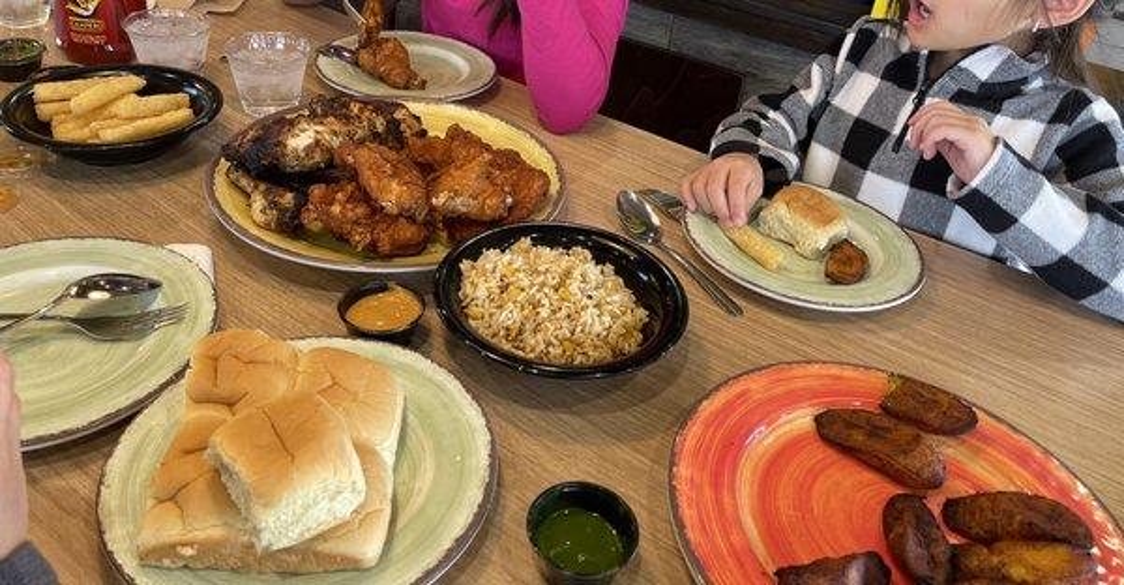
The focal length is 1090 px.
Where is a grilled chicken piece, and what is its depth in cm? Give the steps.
Location: (319, 137)
Edges: (223, 156), (416, 117)
Span in the image = √((416 − 223)² + (156 − 117)²) = 197 px
Actual span ≈ 17.2 cm
Distance from the camera = focal length × actual span / span in the image = 1090 × 17.2 / 197 = 95.2 cm
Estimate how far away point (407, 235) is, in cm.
90.5
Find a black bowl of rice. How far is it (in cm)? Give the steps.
Location: (561, 300)
Edges: (435, 284), (686, 315)
Span in the image = √((686 − 435)² + (315 − 284)²) = 253 px
Actual span ≈ 19.6 cm
Distance from the camera = focal length × actual span / span in the image = 1090 × 19.6 / 253 = 84.4 cm
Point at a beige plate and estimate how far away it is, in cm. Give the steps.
Location: (341, 252)
Edges: (229, 229), (551, 154)
Span in the image = √((551 − 229)² + (229 − 154)²) = 331 px
Actual span ≈ 28.4 cm
Distance from the camera = focal length × actual span / span in the image = 1090 × 28.4 / 331 = 93.5 cm
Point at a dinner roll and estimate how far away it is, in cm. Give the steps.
Location: (289, 469)
Edges: (246, 411), (332, 525)
Span in the image = √((332 − 246)² + (525 − 411)²) = 143 px
Actual span ≈ 8.4 cm
Distance from the camera = focal length × actual span / span in the image = 1090 × 8.4 / 143 = 64.0 cm
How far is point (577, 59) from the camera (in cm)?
111.8
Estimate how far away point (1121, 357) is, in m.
0.908
